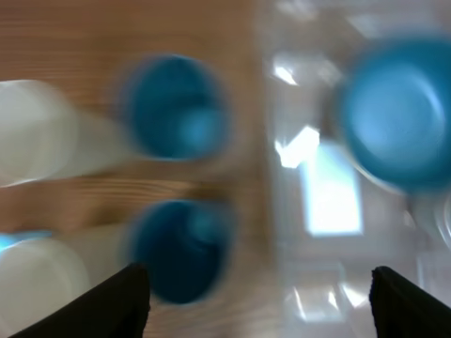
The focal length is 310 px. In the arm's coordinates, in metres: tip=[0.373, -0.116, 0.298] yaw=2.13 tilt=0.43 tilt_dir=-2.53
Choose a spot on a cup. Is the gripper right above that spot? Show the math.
Cup: at (6, 142)
Spot straight below the gripper: (268, 189)
Gap right in the picture ≈ -0.267 m
Gap up in the picture ≈ 0.055 m
Picture right, in the arm's axes = (cos(yaw), sin(yaw)) = (cos(2.13), sin(2.13)) = (-0.531, 0.848)
Picture up, in the arm's axes = (-sin(yaw), cos(yaw)) = (-0.848, -0.531)
Move = gap right × picture right + gap up × picture up = -0.267 × (-0.531, 0.848) + 0.055 × (-0.848, -0.531) = (0.095, -0.256) m
New position = tip + move = (0.373, -0.116) + (0.095, -0.256) = (0.468, -0.372) m
Length of the move = √(0.095² + (-0.256)²) = 0.273 m
Lined up (within 0.02 m)? 0.273 ≥ 0.02, so no
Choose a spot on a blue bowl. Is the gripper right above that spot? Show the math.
Blue bowl: at (422, 109)
Spot straight below the gripper: (268, 189)
Gap right in the picture ≈ 0.180 m
Gap up in the picture ≈ 0.099 m
Picture right, in the arm's axes = (cos(yaw), sin(yaw)) = (cos(2.13), sin(2.13)) = (-0.531, 0.848)
Picture up, in the arm's axes = (-sin(yaw), cos(yaw)) = (-0.848, -0.531)
Move = gap right × picture right + gap up × picture up = 0.180 × (-0.531, 0.848) + 0.099 × (-0.848, -0.531) = (-0.180, 0.100) m
New position = tip + move = (0.373, -0.116) + (-0.180, 0.100) = (0.193, -0.016) m
Length of the move = √((-0.180)² + 0.100²) = 0.206 m
Lined up (within 0.02 m)? 0.206 ≥ 0.02, so no
